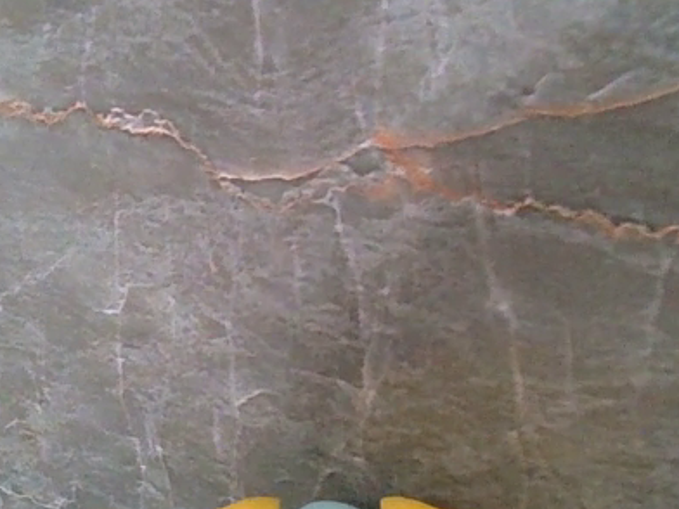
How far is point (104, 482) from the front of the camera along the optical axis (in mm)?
116

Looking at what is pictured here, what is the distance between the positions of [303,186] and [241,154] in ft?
0.035

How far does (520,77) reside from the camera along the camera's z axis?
0.079 meters

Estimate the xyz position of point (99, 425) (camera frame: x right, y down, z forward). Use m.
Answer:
(-0.041, 0.029, 0.114)

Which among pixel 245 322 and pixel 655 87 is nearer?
pixel 655 87

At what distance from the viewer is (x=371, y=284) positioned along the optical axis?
0.295 ft

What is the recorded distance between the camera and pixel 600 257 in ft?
0.255

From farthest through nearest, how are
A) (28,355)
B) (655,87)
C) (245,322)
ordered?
1. (28,355)
2. (245,322)
3. (655,87)

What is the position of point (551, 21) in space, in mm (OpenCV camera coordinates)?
(24, -26, 77)

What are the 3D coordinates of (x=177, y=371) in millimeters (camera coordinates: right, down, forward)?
(-25, 18, 106)

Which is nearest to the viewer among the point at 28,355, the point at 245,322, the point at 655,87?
the point at 655,87

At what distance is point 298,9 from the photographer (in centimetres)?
9.0

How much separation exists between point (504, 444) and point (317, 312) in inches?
1.18

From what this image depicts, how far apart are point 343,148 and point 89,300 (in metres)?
0.052

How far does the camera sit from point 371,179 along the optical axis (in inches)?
3.47

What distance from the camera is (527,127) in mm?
79

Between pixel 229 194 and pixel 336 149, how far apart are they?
0.71 inches

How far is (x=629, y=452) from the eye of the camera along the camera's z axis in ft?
0.258

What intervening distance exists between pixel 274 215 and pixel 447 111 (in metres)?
0.028

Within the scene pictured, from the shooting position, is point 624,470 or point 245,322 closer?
point 624,470

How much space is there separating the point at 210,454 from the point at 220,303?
0.025m

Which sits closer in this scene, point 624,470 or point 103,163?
point 624,470

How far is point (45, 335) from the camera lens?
117mm
